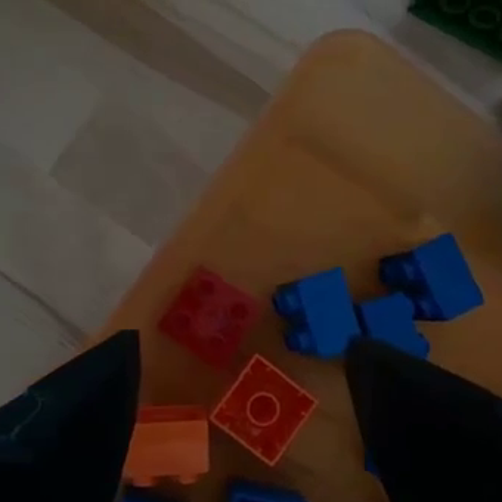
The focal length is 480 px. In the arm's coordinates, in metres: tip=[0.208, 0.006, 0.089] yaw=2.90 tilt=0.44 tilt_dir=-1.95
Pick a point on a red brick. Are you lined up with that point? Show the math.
Red brick: pixel (210, 315)
Where the gripper would land: (216, 327)
Error right in the picture: about -0.002 m
Error up in the picture: about 0.005 m
Picture right, in the arm's axes = (cos(yaw), sin(yaw)) = (cos(2.90), sin(2.90)) = (-0.971, 0.239)
Picture up, in the arm's axes = (-sin(yaw), cos(yaw)) = (-0.239, -0.971)
Move = error right * picture right + error up * picture up = -0.002 * (-0.971, 0.239) + 0.005 * (-0.239, -0.971) = (0.001, -0.005) m
Target = tip + move = (0.208, 0.006) + (0.001, -0.005) = (0.209, 0.001) m
Length of the move = sqrt(0.001^2 + (-0.005)^2) = 0.005 m
Lined up (within 0.02 m)? 0.005 < 0.02, so yes
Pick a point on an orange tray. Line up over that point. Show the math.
Orange tray: pixel (421, 161)
Where the gripper would land: (216, 327)
Error right in the picture: about 0.083 m
Error up in the picture: about 0.068 m
Picture right, in the arm's axes = (cos(yaw), sin(yaw)) = (cos(2.90), sin(2.90)) = (-0.971, 0.239)
Picture up, in the arm's axes = (-sin(yaw), cos(yaw)) = (-0.239, -0.971)
Move = error right * picture right + error up * picture up = 0.083 * (-0.971, 0.239) + 0.068 * (-0.239, -0.971) = (-0.097, -0.046) m
Target = tip + move = (0.208, 0.006) + (-0.097, -0.046) = (0.111, -0.040) m
Length of the move = sqrt((-0.097)^2 + (-0.046)^2) = 0.107 m
Lined up to begin with (within 0.02 m)? 0.107 >= 0.02, so no
